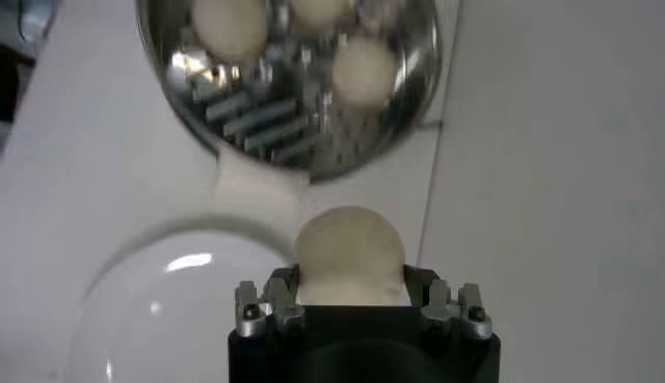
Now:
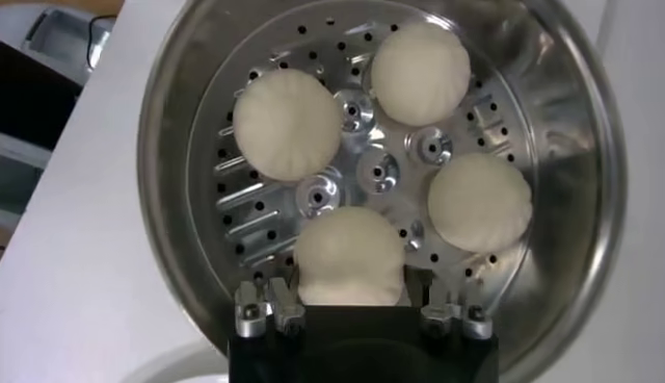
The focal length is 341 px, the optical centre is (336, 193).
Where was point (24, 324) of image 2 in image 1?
[23, 203]
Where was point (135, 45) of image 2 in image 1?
out of view
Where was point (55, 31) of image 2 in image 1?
out of view
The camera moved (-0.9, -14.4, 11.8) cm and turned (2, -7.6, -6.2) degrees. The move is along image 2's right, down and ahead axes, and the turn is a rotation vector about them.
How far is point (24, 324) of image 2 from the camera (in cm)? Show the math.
Same point in image 1: (23, 203)
Lens distortion: small
Corrected for the turn = (23, 203) rotated by (-2, 7.6, 6.2) degrees = (98, 185)
Disparity in y = 185 - 324 = -139 px
Pixels from centre = 185 - 193 = -8 px
Depth = (focal length * move down - pixels from centre * move ahead) / disparity = (341 * (-14.4) - (-8) * 11.8) / (-139) = (-4910.4 - (-94.4)) / (-139) = -4816 / (-139) = 34.6 cm
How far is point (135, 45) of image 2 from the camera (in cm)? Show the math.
Same point in image 1: out of view, so can't triangulate
Depth ≈ 38.9 cm
